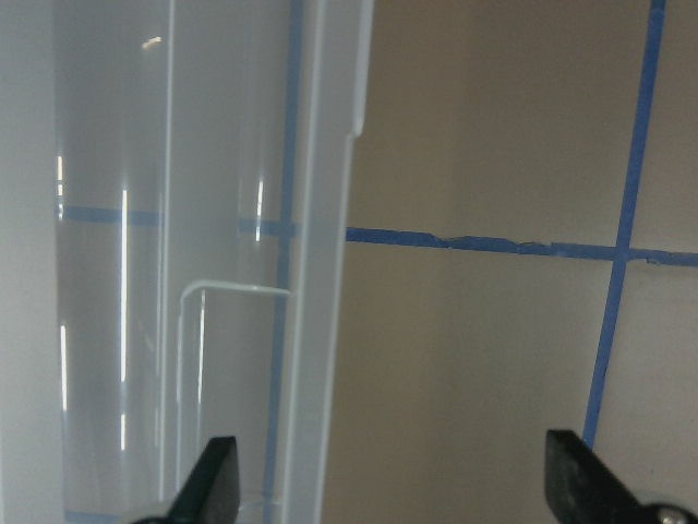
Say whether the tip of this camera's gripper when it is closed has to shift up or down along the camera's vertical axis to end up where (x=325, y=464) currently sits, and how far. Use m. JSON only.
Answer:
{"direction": "down", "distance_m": 0.098}

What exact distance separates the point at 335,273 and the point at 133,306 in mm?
147

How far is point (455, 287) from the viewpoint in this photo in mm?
362

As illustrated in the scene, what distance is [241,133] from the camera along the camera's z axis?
1.116 feet

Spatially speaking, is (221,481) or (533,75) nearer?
(221,481)

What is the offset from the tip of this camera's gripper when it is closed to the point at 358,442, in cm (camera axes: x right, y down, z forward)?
(-0.9, 8.0, 22.5)

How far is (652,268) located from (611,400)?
104 millimetres

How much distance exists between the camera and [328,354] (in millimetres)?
371

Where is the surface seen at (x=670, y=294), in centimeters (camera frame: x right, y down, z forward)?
(22.8, 2.6, 36.5)

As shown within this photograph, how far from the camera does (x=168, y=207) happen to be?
349 mm

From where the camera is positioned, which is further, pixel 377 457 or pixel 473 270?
pixel 377 457

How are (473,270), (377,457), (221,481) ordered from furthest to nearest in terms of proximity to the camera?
1. (377,457)
2. (473,270)
3. (221,481)

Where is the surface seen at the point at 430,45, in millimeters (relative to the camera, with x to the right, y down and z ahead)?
(49, -140, 331)

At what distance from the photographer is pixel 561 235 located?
355 mm

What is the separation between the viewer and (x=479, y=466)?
1.276ft

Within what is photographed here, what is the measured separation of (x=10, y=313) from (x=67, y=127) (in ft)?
0.463

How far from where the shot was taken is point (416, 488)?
0.392 metres

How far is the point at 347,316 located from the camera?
365mm

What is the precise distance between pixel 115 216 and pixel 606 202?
343 millimetres

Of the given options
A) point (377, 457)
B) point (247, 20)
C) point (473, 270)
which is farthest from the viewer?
point (377, 457)

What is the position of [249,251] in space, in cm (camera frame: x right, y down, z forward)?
(-7.5, -0.5, 35.5)

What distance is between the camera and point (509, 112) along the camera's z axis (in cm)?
33.9

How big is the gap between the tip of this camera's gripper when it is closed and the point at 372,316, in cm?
20.7

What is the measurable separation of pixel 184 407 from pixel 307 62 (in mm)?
263

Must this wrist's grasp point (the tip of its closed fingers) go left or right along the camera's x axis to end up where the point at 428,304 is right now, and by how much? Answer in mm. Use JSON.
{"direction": "right", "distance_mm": 42}

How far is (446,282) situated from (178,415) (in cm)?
22.3

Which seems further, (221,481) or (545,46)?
(545,46)
